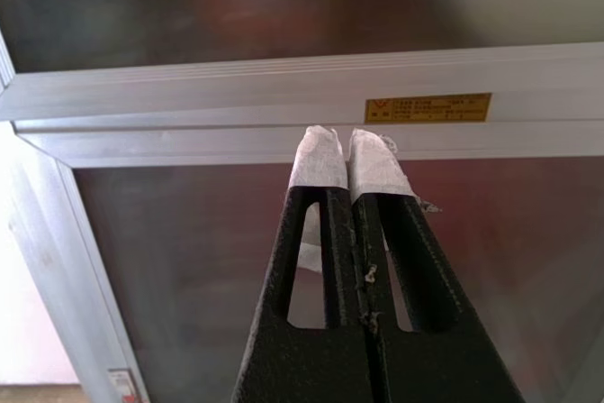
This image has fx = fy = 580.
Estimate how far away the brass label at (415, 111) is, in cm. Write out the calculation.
Real size ≈ 9.2 cm
Edges: (364, 114), (490, 107)
Size in pixels = sqrt((490 - 364)^2 + (114 - 107)^2) = 126 px
Distance = focal length * real size / size in pixels = 580 * 9.2 / 126 = 42.3 cm
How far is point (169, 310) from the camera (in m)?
0.577
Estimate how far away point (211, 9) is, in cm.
38.0
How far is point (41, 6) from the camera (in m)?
0.376
